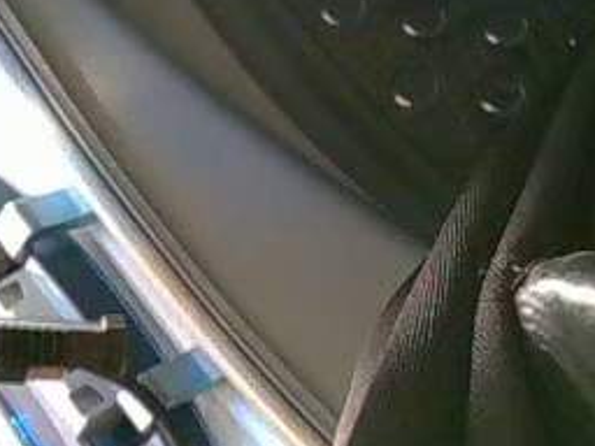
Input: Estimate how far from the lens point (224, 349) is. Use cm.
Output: Around 29.8 cm.
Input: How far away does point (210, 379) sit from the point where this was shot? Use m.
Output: Approximately 0.312 m.
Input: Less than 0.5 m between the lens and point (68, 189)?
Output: yes
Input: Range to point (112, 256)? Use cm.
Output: It's about 31.9 cm away.
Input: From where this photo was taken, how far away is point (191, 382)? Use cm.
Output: It's roughly 31.2 cm from the lens.
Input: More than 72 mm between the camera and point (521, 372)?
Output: yes
